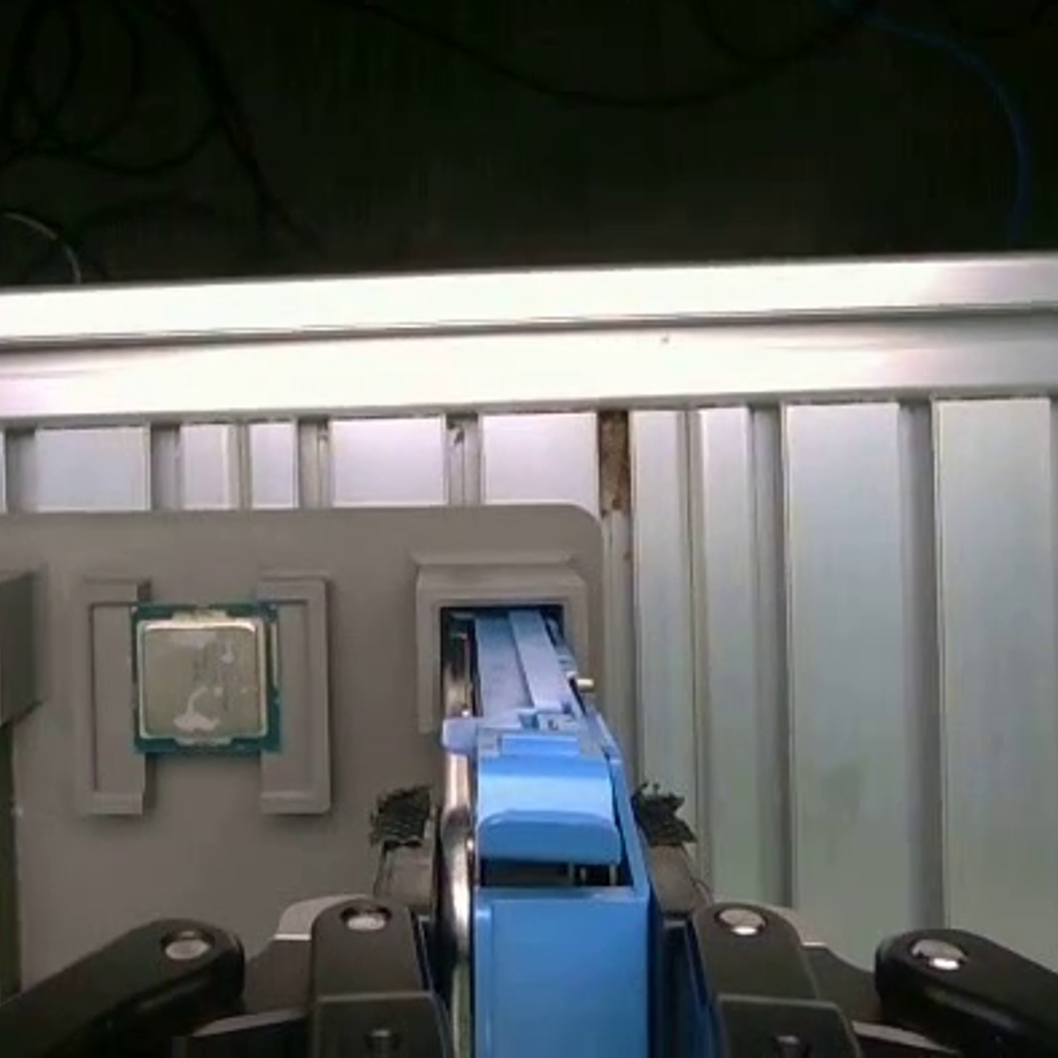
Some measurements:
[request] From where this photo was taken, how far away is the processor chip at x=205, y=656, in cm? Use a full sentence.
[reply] The camera sees the processor chip at x=205, y=656 at a depth of 26.4 centimetres.
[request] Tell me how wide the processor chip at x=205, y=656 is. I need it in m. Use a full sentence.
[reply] The processor chip at x=205, y=656 is roughly 0.035 metres across.
